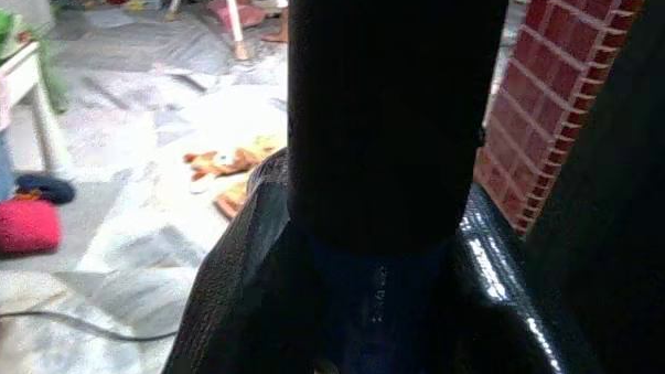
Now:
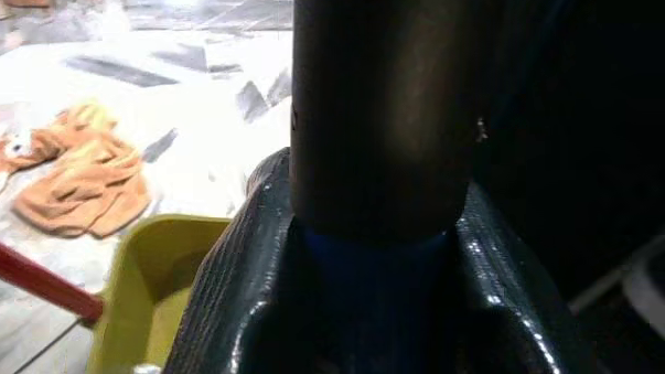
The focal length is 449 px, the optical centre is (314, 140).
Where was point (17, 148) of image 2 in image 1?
[222, 158]
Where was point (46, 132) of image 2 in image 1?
[244, 150]
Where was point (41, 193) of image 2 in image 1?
[236, 193]
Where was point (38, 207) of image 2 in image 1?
[232, 203]
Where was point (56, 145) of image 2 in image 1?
[250, 160]
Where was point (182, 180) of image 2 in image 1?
hidden
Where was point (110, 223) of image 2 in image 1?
hidden
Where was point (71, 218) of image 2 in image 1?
hidden
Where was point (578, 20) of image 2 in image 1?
out of view
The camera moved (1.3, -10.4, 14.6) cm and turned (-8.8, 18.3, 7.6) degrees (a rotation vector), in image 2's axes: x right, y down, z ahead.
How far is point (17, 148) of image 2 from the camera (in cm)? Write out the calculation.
Same point in image 1: (222, 158)
Lens distortion: small
With the camera's turn undone = (222, 158) rotated by (8.8, -18.3, -7.6) degrees = (54, 110)
Parallax in y = 110 - 148 = -38 px
Pixels from centre = 110 - 140 = -30 px
Depth = (focal length * move down - pixels from centre * move ahead) / parallax = (449 * (-10.4) - (-30) * 14.6) / (-38) = (-4669.6 - (-438)) / (-38) = -4231.6 / (-38) = 111.4 cm
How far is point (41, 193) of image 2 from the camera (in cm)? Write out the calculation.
Same point in image 1: (236, 193)
Lens distortion: small
With the camera's turn undone = (236, 193) rotated by (8.8, -18.3, -7.6) degrees = (80, 147)
Parallax in y = 147 - 193 = -46 px
Pixels from centre = 147 - 140 = 7 px
Depth = (focal length * move down - pixels from centre * move ahead) / parallax = (449 * (-10.4) - 7 * 14.6) / (-46) = (-4669.6 - 102.2) / (-46) = -4771.8 / (-46) = 103.7 cm
